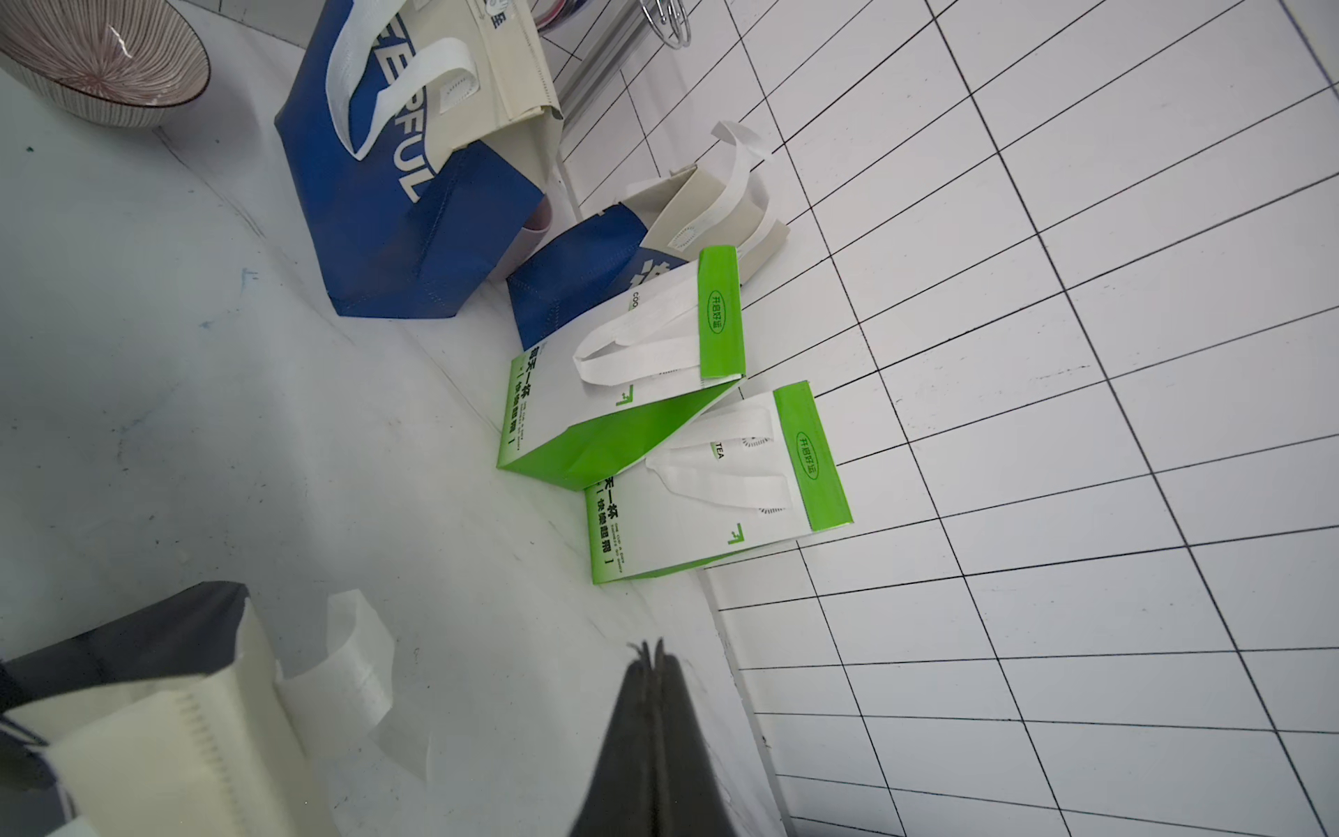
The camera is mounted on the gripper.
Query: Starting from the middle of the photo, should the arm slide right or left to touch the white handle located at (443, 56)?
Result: Left.
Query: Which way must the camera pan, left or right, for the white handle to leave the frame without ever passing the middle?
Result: Right.
